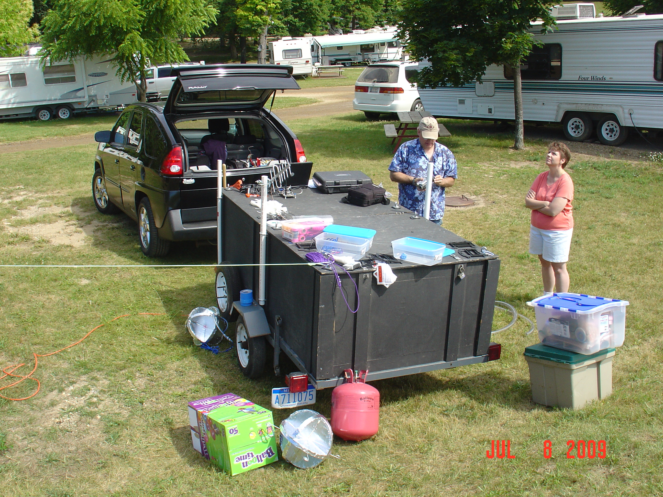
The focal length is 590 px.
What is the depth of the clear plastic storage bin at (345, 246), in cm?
380.7
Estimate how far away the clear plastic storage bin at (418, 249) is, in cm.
372.9
